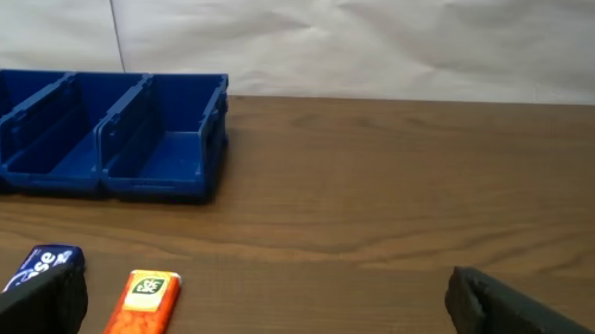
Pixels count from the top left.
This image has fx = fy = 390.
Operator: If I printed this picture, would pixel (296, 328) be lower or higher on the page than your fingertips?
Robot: Lower.
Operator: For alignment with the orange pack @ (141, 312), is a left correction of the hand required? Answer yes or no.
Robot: Yes.
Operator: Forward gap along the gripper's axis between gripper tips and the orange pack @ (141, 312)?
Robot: 10.2 centimeters.
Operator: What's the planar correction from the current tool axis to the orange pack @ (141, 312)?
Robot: 8.9 centimeters left, 14.6 centimeters down.
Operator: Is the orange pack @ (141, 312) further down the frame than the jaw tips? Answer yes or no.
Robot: Yes.
